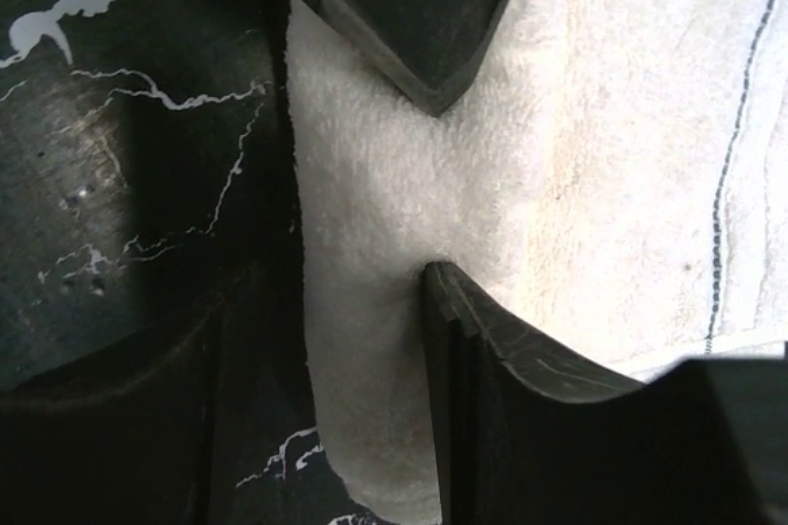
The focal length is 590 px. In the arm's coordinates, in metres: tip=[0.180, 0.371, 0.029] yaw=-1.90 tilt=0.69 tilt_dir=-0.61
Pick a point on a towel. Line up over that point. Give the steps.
Towel: pixel (659, 180)
Going straight down, the gripper lands at: (343, 274)
Offset right in the image ≈ 0.090 m
Offset up in the image ≈ 0.020 m
Image right, in the arm's axes = (cos(yaw), sin(yaw)) = (cos(-1.90), sin(-1.90)) = (-0.323, -0.946)
Image up, in the arm's axes = (-sin(yaw), cos(yaw)) = (0.946, -0.323)
Move = offset right * image right + offset up * image up = 0.090 * (-0.323, -0.946) + 0.020 * (0.946, -0.323) = (-0.010, -0.092) m
New position = tip + move = (0.180, 0.371) + (-0.010, -0.092) = (0.170, 0.279) m
Length of the move = sqrt((-0.010)^2 + (-0.092)^2) = 0.093 m
Lined up before moving (within 0.02 m)? 0.093 >= 0.02, so no
